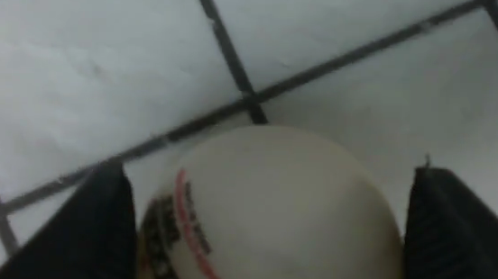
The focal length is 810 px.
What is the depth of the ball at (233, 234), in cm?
11.5
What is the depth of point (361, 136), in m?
0.147
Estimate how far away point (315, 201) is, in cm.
11.0
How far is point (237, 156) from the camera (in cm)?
11.3
